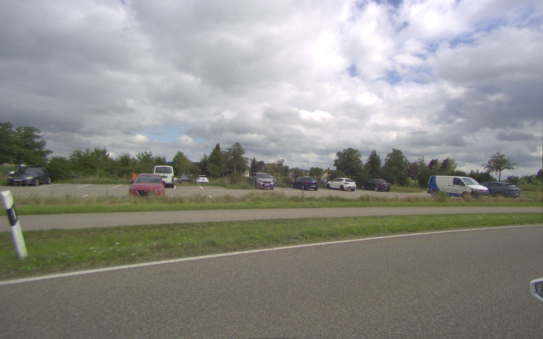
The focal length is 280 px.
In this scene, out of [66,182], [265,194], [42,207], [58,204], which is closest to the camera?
[42,207]

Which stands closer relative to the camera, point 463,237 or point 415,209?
point 463,237

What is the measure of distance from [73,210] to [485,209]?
1829cm

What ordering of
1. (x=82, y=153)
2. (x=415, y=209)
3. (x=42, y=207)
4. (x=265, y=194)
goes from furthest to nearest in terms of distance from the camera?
(x=82, y=153), (x=265, y=194), (x=415, y=209), (x=42, y=207)

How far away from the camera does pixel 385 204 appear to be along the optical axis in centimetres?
1523

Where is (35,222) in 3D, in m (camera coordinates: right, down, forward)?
(-5.99, 1.24, 7.02)

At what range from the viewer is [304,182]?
29715 mm

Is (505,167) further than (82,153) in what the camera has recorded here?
No

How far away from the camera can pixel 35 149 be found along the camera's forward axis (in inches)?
1090

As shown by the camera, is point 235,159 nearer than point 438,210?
No

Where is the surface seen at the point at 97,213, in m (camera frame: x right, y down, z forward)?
(-5.59, 1.27, 8.82)

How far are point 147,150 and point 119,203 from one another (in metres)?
42.2

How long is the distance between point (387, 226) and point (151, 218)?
6.68 meters

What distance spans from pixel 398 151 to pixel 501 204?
2051cm

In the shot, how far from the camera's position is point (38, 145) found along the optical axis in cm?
2826

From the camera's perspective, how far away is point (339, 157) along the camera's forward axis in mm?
38665

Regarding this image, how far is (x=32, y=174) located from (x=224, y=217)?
879 inches

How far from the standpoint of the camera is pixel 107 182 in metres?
26.7

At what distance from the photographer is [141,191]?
14.7 m

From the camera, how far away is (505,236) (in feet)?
21.7

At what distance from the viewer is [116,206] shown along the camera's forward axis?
1019 cm

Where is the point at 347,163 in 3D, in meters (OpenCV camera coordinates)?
(10.07, -1.11, 38.05)

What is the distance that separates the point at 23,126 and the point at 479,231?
122ft
